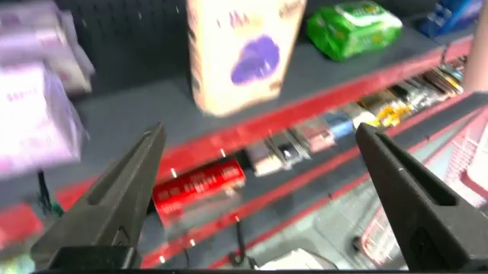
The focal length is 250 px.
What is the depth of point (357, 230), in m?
1.230
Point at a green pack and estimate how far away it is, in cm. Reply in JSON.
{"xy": [353, 27], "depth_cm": 49.4}
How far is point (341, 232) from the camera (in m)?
1.210
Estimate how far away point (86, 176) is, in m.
0.307
